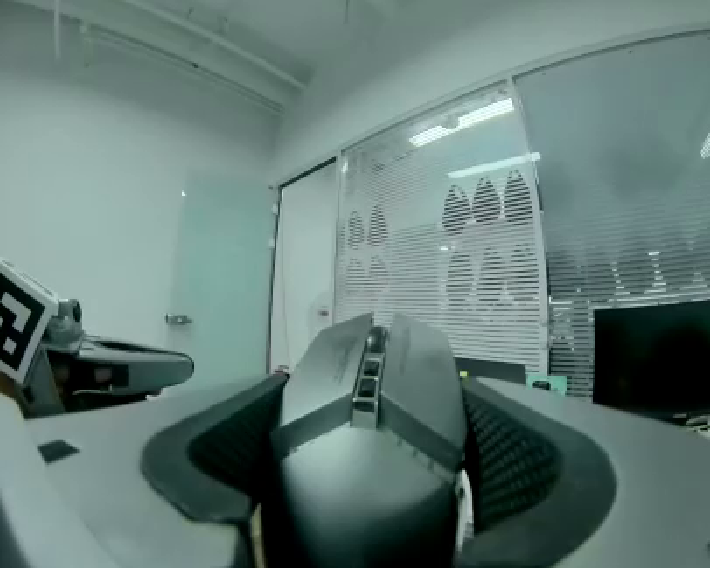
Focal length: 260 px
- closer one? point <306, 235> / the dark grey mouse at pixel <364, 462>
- The dark grey mouse at pixel <364, 462>.
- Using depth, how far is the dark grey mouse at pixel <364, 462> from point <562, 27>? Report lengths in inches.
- 69.8 inches.
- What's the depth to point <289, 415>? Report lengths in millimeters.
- 86 millimeters.
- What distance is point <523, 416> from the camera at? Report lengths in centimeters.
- 6.4 centimeters.
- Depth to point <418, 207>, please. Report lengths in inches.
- 53.7 inches.
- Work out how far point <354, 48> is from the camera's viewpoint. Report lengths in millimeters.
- 1743 millimeters.
